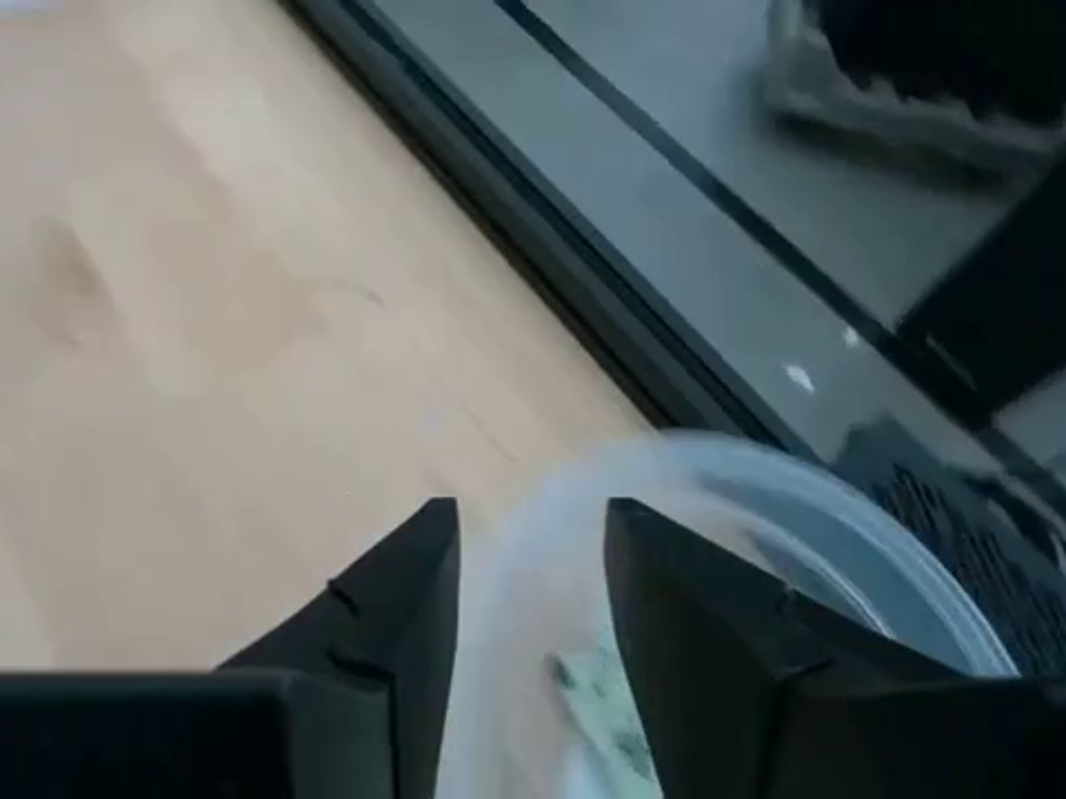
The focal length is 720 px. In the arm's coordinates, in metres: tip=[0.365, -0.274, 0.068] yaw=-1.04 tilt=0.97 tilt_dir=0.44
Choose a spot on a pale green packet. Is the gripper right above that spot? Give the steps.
Pale green packet: at (589, 671)
Going straight down, the gripper lands at: (466, 650)
Offset right in the picture ≈ 0.029 m
Offset up in the picture ≈ -0.004 m
Picture right, in the arm's axes = (cos(yaw), sin(yaw)) = (cos(-1.04), sin(-1.04)) = (0.506, -0.862)
Picture up, in the arm's axes = (-sin(yaw), cos(yaw)) = (0.862, 0.506)
Move = offset right × picture right + offset up × picture up = 0.029 × (0.506, -0.862) + (-0.004) × (0.862, 0.506) = (0.011, -0.027) m
Goal = tip + move = (0.365, -0.274) + (0.011, -0.027) = (0.376, -0.301) m
Distance to move = √(0.011² + (-0.027)²) = 0.029 m
Lined up (within 0.02 m)? 0.029 ≥ 0.02, so no
